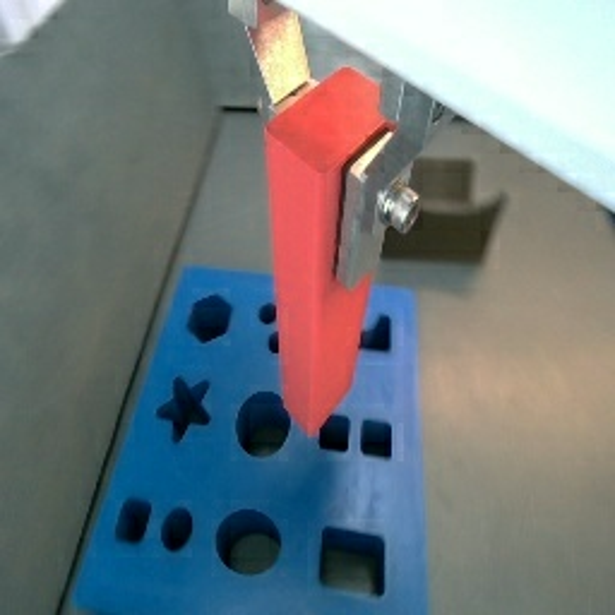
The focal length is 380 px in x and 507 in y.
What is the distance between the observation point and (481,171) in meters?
0.513

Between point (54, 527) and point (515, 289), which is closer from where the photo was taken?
point (54, 527)

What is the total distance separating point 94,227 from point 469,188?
1.419 ft

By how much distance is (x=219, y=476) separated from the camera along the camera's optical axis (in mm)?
278

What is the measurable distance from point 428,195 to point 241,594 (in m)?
0.397

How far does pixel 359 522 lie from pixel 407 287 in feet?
0.729

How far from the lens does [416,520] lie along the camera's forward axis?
25.8 cm

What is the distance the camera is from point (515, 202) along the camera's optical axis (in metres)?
0.480

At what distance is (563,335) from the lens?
38.4 cm

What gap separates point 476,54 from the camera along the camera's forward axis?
0.070 meters

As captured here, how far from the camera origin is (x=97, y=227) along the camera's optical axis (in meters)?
0.380

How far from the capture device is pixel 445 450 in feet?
1.087

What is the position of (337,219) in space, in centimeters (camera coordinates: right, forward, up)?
(1.3, 13.6, 2.4)

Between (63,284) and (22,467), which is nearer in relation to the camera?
(22,467)

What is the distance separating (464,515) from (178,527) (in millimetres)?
227

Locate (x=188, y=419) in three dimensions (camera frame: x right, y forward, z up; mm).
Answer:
(-100, 336, -73)

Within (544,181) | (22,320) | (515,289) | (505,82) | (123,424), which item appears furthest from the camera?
(544,181)

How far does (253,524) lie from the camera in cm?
28.8

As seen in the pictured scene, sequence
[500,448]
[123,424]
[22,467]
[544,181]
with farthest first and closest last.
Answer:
[544,181]
[123,424]
[500,448]
[22,467]

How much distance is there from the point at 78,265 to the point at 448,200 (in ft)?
1.390

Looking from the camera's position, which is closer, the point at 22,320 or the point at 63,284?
the point at 22,320

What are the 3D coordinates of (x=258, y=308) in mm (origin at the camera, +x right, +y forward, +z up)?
(-39, 350, 1)

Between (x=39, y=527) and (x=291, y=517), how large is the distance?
0.637ft
